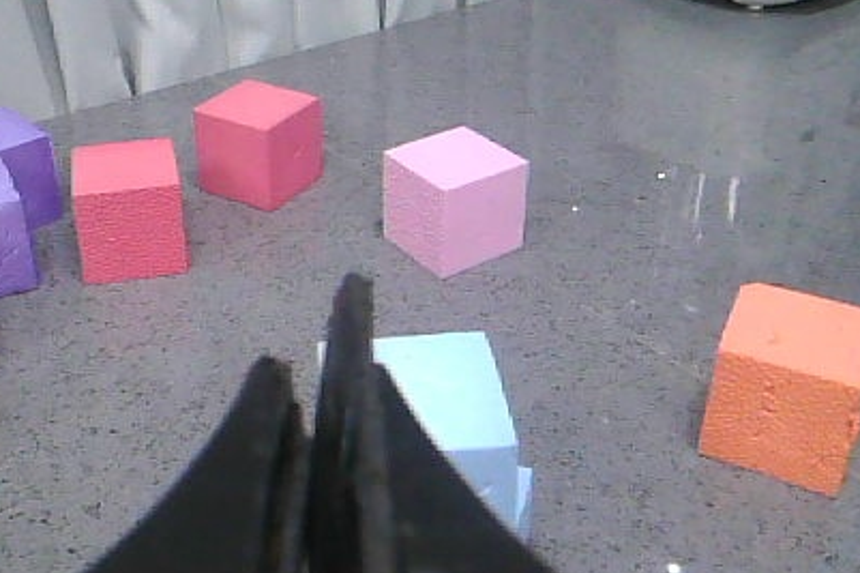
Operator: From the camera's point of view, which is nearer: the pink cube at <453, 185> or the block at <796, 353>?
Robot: the block
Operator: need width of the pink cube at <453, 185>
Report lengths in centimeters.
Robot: 8 centimeters
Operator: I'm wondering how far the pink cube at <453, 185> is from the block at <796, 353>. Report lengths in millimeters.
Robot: 201 millimeters
